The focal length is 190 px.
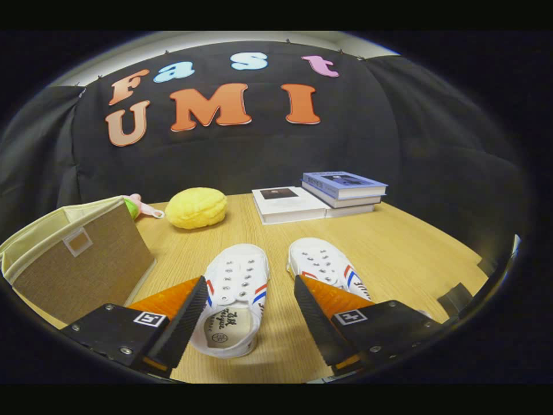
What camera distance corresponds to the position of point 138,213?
0.481m

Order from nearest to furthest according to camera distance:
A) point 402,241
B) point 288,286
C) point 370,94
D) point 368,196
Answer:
point 288,286
point 402,241
point 368,196
point 370,94

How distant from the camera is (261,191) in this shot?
0.643 m

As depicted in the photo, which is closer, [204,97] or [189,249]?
[189,249]

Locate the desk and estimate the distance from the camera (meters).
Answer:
[395,248], 0.315 meters

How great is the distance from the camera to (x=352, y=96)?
30.87 inches

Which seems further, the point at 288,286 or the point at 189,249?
the point at 189,249

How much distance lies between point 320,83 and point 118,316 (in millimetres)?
1102

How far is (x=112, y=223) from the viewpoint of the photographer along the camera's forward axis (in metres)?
0.179

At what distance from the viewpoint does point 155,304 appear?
8.3 cm

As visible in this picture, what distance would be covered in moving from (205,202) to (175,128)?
22.70 inches

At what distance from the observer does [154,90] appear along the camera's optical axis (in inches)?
23.75

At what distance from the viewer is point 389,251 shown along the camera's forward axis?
12.06 inches

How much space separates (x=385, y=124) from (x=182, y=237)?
1137 millimetres

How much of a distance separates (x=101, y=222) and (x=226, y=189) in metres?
0.687

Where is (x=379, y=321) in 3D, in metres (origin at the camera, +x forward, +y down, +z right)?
(0.065, 0.062, 0.053)

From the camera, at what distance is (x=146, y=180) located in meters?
0.753

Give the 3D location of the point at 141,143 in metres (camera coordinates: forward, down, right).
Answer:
(0.690, -0.368, -0.632)
